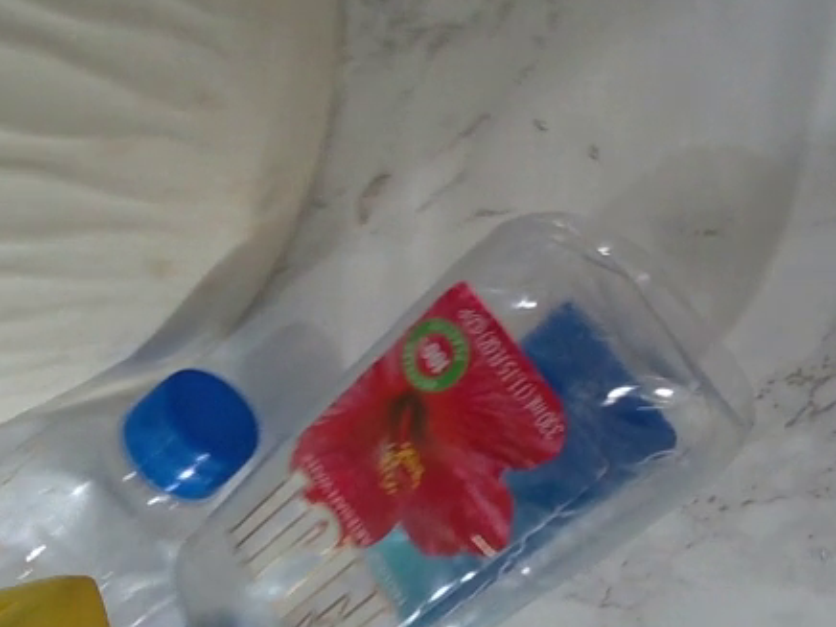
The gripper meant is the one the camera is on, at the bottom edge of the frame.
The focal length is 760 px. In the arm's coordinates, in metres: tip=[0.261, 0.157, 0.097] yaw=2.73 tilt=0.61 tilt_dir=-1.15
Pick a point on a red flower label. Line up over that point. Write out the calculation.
Red flower label: pixel (413, 449)
Where the gripper would land: (581, 541)
Error right in the image ≈ -0.029 m
Error up in the image ≈ 0.014 m
Image right, in the arm's axes = (cos(yaw), sin(yaw)) = (cos(2.73), sin(2.73)) = (-0.916, 0.400)
Image up, in the arm's axes = (-sin(yaw), cos(yaw)) = (-0.400, -0.916)
Move = error right · image right + error up · image up = -0.029 · (-0.916, 0.400) + 0.014 · (-0.400, -0.916) = (0.021, -0.024) m
New position = tip + move = (0.261, 0.157) + (0.021, -0.024) = (0.282, 0.133) m
Distance to move = √(0.021² + (-0.024)²) = 0.032 m
Lined up before moving (within 0.02 m)? 0.032 ≥ 0.02, so no
